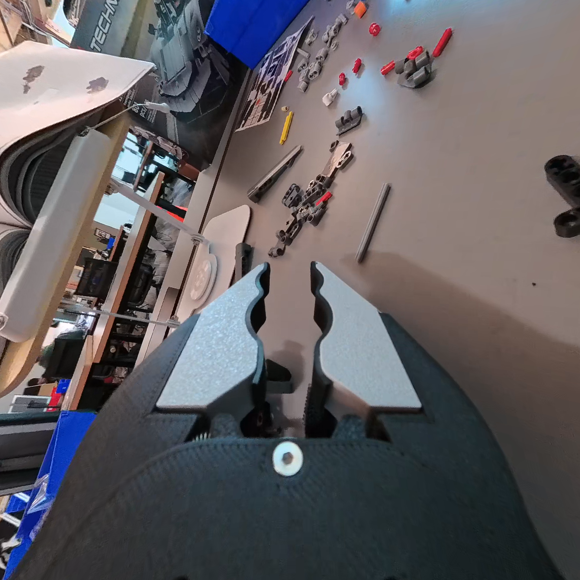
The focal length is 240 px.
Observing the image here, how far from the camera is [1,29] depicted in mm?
4349

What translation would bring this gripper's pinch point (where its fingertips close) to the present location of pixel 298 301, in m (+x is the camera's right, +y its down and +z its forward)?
(0.007, 0.025, 0.050)

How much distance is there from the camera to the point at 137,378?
6.9cm

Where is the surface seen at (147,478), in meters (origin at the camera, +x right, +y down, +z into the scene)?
(-0.027, 0.036, 0.047)

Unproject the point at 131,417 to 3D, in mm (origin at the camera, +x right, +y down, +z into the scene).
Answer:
(-39, 32, 60)

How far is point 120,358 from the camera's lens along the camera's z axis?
175.1 centimetres

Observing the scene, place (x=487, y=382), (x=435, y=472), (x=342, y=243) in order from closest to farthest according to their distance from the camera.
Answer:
(x=435, y=472), (x=487, y=382), (x=342, y=243)

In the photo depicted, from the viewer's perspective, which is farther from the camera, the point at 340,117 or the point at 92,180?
the point at 92,180

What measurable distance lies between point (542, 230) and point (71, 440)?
58.0 centimetres

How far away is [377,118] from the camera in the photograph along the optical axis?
0.632 feet

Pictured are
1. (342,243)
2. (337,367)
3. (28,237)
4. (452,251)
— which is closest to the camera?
(337,367)

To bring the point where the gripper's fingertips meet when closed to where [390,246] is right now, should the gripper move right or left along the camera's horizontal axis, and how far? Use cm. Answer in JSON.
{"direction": "right", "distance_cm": 6.2}

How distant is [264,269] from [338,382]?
0.236 feet

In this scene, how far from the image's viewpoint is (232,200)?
1.273 ft

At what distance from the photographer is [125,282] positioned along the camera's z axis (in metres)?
1.46

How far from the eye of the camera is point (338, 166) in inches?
8.08

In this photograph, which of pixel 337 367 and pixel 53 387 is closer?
pixel 337 367

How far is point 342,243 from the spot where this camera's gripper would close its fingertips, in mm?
54

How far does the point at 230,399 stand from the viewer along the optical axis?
0.07 meters

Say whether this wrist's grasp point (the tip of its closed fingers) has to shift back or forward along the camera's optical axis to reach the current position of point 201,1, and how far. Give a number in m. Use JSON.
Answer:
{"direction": "forward", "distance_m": 0.317}

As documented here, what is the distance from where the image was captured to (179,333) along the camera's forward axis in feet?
0.28

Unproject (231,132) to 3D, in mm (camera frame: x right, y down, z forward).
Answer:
(-121, -328, 506)

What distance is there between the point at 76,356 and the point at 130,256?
6.515ft

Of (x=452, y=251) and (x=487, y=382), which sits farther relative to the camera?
(x=452, y=251)

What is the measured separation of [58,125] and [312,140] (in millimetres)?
236

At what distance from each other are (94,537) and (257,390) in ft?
0.13
